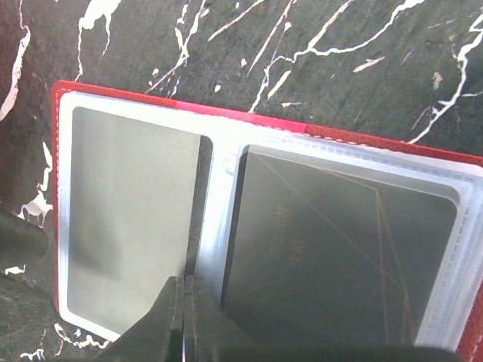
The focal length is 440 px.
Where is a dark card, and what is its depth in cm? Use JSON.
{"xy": [339, 237], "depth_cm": 10.5}
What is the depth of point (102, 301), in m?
0.171
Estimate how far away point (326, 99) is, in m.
0.115
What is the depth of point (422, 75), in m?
0.101
